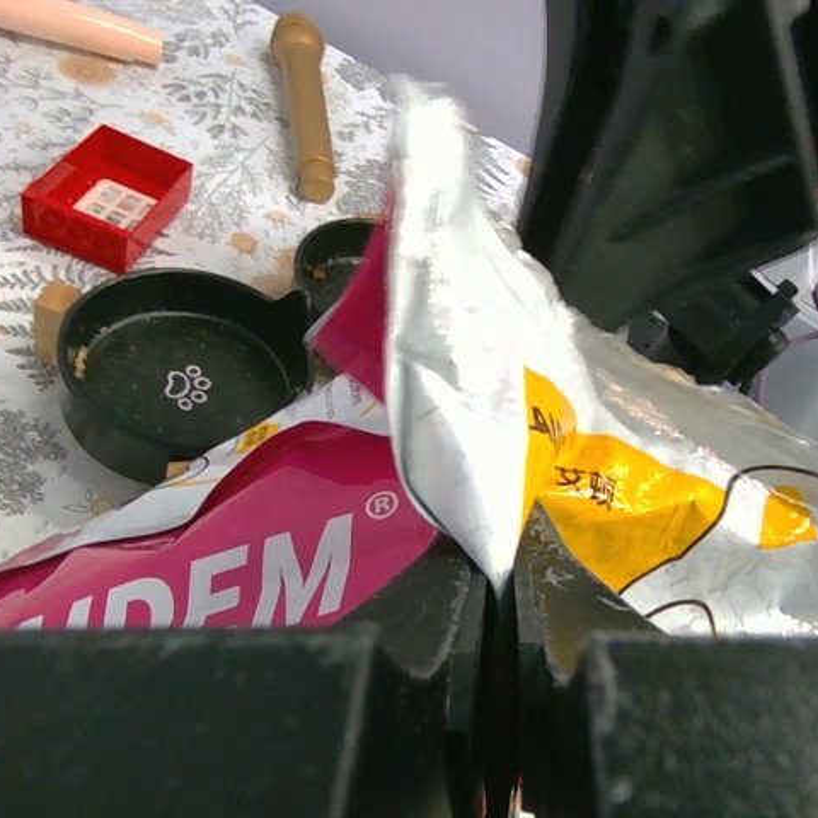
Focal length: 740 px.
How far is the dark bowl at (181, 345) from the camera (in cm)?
40.3
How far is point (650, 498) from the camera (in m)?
0.171
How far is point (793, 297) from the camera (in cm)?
49.0
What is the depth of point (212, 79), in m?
0.639
